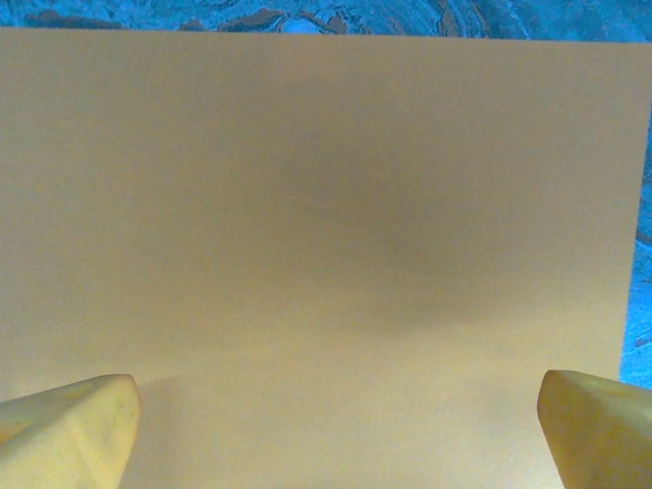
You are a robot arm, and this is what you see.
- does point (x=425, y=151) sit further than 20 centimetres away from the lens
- No.
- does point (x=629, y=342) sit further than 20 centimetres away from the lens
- No.
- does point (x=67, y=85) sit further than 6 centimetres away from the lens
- Yes.
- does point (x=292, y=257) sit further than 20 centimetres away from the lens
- No.
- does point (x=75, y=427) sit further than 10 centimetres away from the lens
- No.
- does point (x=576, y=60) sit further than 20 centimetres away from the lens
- No.
